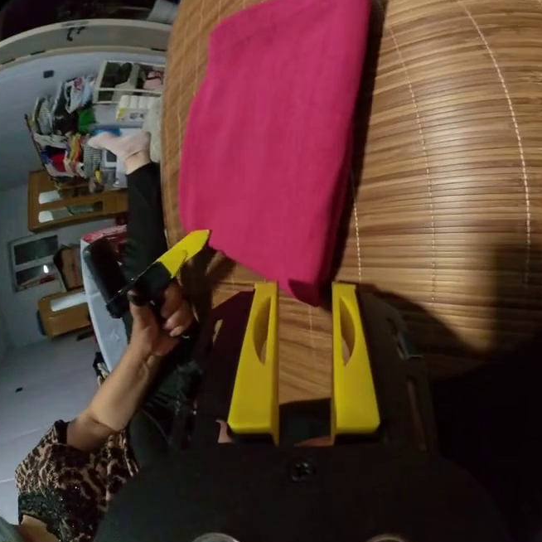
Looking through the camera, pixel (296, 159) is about 218 mm away.
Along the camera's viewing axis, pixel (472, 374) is 130 mm out.
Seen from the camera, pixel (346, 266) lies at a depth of 212 mm.
